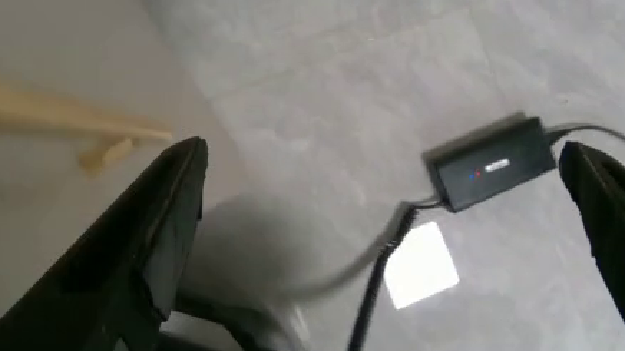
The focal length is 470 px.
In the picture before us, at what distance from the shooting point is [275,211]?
815 mm

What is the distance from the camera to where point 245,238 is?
817 millimetres

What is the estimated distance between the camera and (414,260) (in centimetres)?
82.2

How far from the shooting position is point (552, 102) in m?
0.813

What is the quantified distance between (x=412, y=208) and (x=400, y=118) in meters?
0.160

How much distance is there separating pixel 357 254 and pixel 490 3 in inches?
20.06

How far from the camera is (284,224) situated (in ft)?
2.681

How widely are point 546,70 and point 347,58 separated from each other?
0.366m

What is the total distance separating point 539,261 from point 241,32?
2.189 feet

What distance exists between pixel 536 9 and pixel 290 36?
451 mm

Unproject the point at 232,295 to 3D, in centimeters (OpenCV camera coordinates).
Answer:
(-13.5, 20.8, 82.6)

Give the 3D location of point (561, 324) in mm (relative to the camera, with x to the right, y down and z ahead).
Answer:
(462, 277, 832)

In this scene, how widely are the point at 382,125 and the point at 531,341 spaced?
486mm

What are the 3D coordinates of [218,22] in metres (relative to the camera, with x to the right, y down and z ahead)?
(-0.155, -0.258, 0.794)

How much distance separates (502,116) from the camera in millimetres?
813

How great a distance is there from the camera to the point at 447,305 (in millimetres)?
830

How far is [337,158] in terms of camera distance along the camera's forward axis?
813 millimetres

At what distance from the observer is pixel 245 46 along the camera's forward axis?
79.8cm
